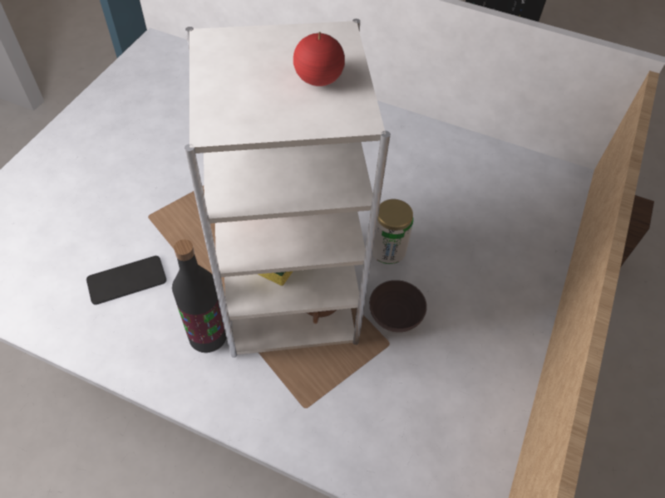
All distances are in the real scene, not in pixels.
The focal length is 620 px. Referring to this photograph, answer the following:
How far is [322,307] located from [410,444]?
29.4cm

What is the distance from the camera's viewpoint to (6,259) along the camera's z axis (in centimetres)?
130.8

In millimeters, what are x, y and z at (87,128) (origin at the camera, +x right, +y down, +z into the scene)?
(-614, -304, 1544)

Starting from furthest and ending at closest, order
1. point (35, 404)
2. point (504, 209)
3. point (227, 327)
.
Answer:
point (35, 404) > point (504, 209) > point (227, 327)

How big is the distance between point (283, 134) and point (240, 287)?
1.399 ft

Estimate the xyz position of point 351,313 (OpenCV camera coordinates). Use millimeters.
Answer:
(38, 131, 1247)

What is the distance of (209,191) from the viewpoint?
34.63 inches

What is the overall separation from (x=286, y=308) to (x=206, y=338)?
17.6 cm

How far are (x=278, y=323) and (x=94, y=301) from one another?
37.8 cm

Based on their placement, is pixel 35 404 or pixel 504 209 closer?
pixel 504 209

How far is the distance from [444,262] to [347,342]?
29.2cm

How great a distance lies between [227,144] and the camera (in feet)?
2.436

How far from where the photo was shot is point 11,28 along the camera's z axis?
2515 mm

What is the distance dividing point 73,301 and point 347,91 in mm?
773

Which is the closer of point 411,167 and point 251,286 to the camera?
point 251,286

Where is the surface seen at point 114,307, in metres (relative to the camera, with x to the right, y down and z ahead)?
(-0.443, 0.119, 1.249)

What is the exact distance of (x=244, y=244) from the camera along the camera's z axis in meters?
0.998

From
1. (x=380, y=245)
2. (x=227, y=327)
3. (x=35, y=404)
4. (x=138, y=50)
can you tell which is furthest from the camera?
(x=35, y=404)

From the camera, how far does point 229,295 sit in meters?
1.102

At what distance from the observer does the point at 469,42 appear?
4.598ft

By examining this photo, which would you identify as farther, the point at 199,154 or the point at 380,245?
the point at 199,154

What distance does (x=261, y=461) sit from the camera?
1.089 m

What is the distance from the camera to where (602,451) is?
77.82 inches
